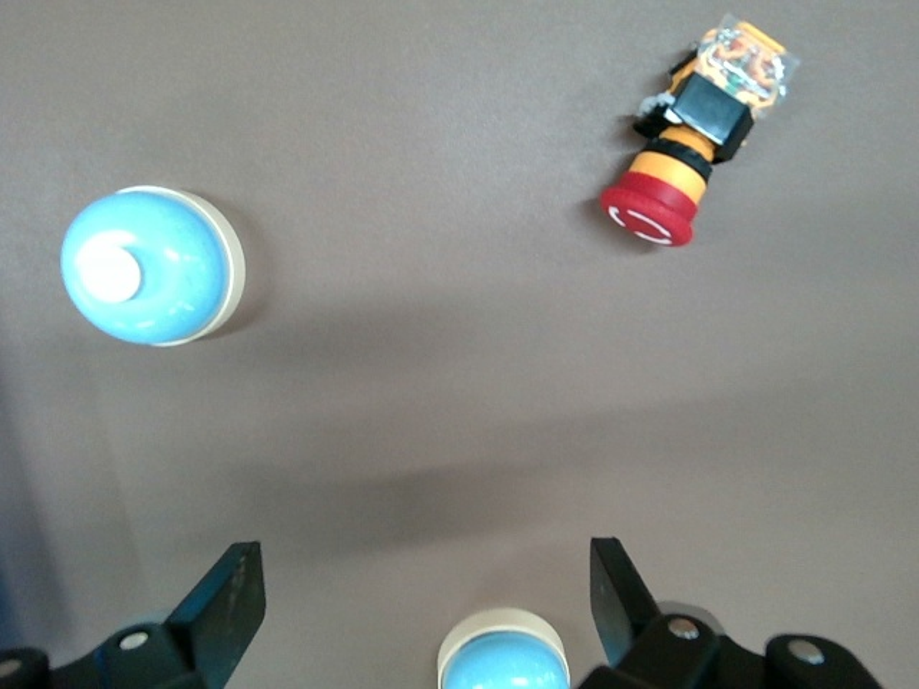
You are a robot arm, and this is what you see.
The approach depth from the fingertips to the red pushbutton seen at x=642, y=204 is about 0.046 m.
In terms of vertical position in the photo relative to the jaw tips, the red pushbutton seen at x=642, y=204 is further up.
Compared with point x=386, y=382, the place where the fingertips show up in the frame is lower.
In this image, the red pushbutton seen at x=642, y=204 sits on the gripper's right.
